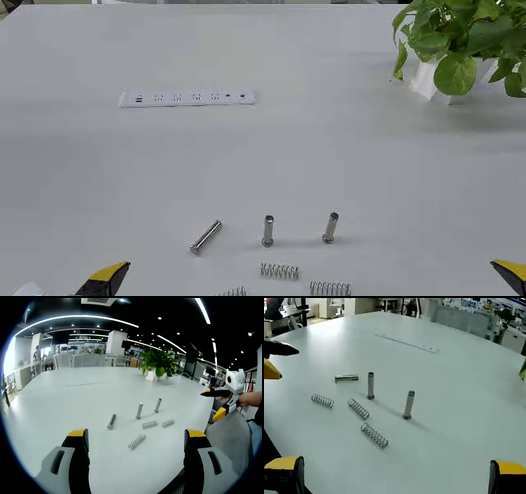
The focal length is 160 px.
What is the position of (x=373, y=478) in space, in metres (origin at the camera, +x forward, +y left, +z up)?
(0.203, 0.028, -0.114)

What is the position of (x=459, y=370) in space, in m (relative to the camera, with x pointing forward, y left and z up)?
(0.494, -0.207, 0.081)

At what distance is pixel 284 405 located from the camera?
0.936 ft

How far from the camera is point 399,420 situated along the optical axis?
0.298 meters

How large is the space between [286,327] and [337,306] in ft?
6.412

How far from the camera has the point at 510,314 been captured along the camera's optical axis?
7.662 ft

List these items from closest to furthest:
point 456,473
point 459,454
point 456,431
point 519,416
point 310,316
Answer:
point 456,473, point 459,454, point 456,431, point 519,416, point 310,316

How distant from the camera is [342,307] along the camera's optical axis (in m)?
3.719

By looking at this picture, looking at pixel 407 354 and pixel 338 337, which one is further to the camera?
pixel 338 337

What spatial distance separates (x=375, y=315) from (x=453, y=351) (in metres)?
0.743

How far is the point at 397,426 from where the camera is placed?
0.287 metres

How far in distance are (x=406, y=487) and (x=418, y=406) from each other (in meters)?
0.177

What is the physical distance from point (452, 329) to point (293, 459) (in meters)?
1.153

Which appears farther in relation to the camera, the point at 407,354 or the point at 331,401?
the point at 407,354

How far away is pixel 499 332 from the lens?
2335 mm

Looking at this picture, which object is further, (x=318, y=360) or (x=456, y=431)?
(x=318, y=360)

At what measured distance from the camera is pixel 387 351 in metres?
0.545

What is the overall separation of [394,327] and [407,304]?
3.434 metres

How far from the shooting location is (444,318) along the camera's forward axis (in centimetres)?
107.4

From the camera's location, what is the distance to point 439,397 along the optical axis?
14.52 inches

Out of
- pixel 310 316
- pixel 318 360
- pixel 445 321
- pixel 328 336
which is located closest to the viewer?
pixel 318 360

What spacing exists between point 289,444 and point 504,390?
0.559m

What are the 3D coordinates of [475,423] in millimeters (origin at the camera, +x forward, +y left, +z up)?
(308, -169, -59)
